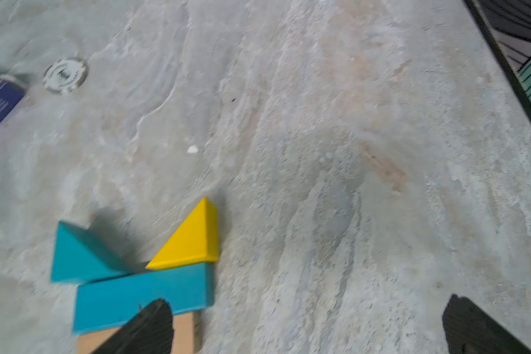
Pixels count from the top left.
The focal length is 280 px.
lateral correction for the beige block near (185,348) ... left
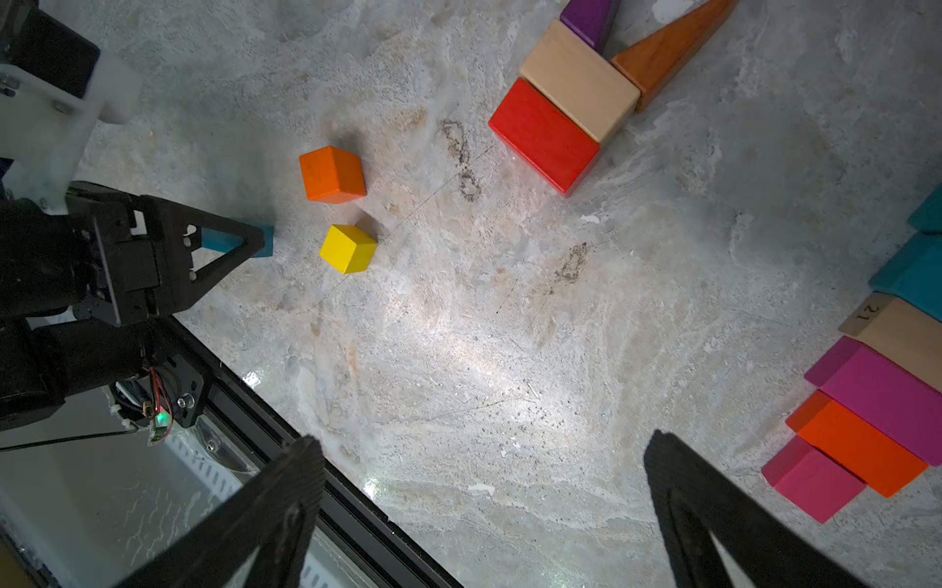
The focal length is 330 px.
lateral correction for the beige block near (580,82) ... right
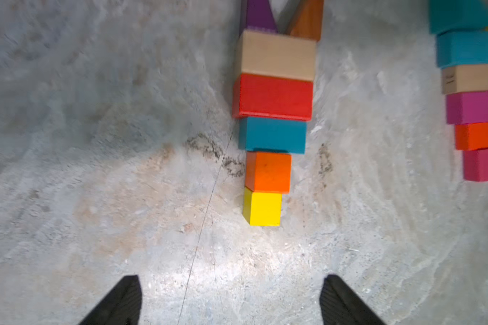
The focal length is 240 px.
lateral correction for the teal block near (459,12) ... right
